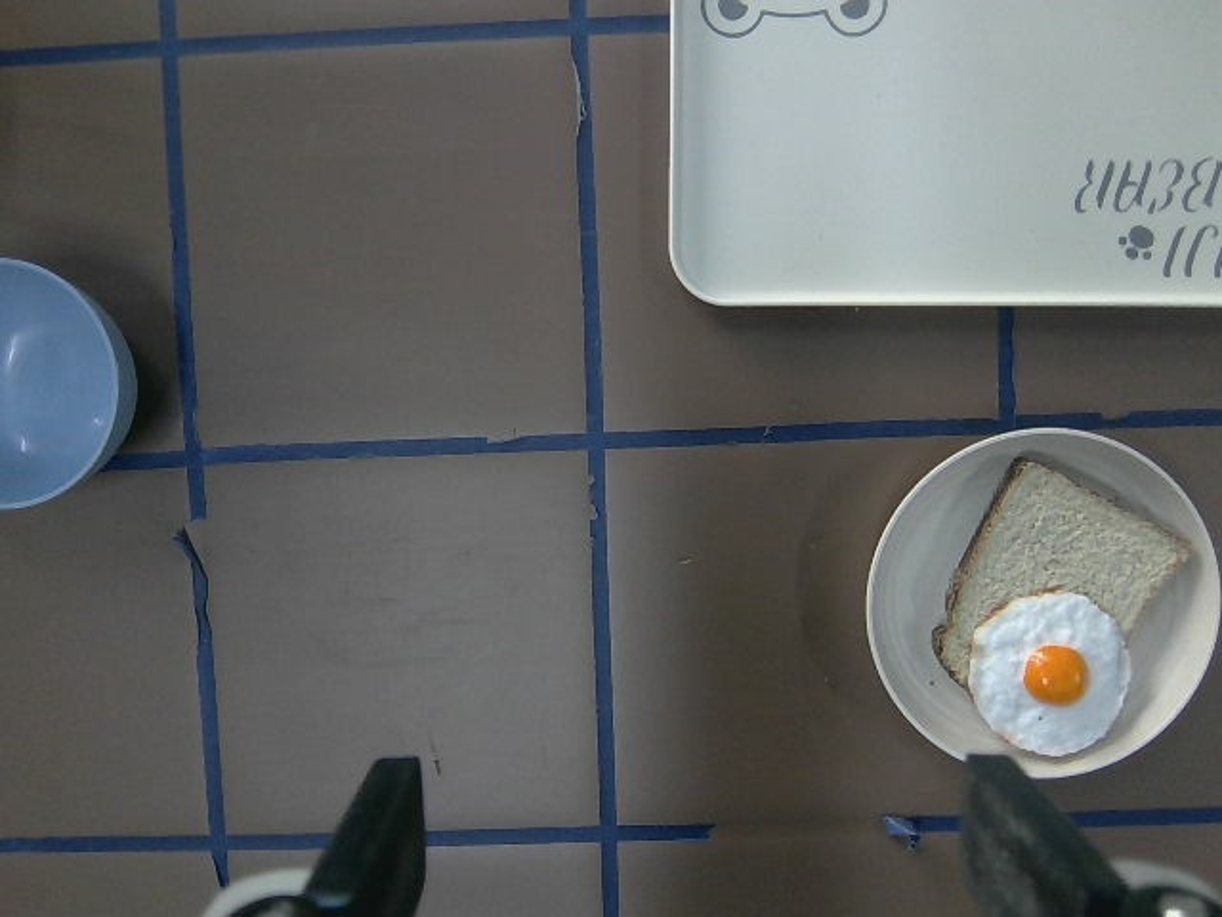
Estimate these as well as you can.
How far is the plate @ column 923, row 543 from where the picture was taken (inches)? ~20.2 in
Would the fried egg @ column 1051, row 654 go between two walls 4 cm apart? Nope
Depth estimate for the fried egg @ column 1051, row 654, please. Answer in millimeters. ~487 mm
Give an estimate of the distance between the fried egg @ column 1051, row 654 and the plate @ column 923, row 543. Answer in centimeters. ~8.9 cm
